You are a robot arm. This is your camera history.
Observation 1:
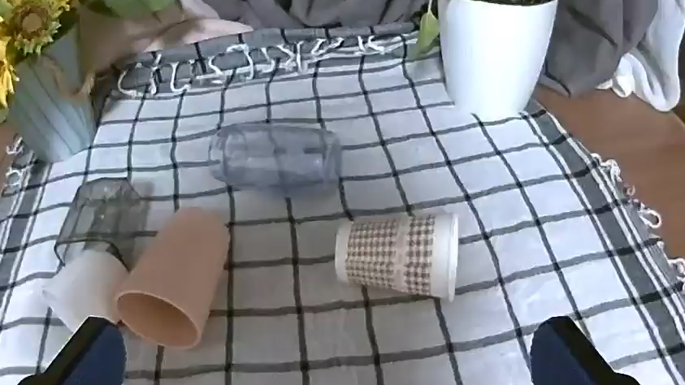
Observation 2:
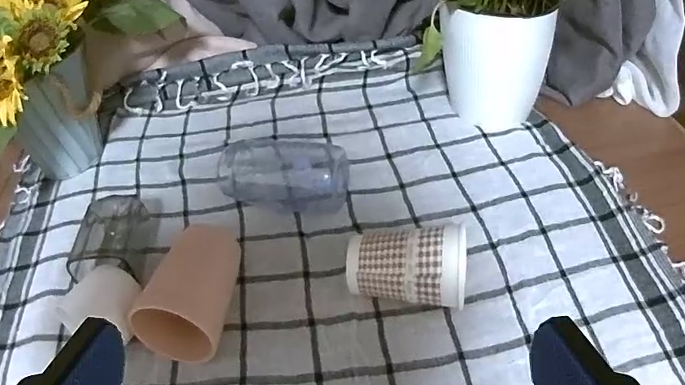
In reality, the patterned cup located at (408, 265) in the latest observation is 6.0 cm wide.
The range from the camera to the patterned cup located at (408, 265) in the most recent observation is 37.1 cm.
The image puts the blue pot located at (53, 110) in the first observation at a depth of 52.9 cm.
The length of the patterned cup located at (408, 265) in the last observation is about 9.5 cm.
